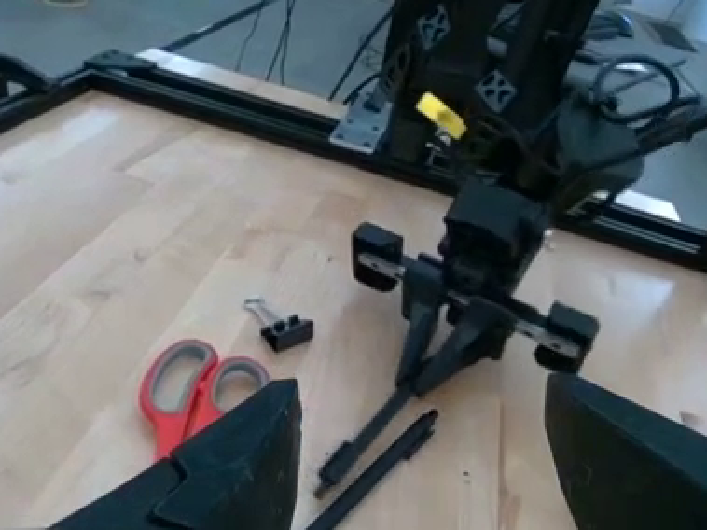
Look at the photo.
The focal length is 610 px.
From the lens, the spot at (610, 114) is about 16.0 inches away.
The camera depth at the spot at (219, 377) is 14.5 inches.
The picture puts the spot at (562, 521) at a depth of 13.5 inches.
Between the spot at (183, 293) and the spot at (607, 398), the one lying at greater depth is the spot at (183, 293).
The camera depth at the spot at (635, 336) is 20.5 inches.
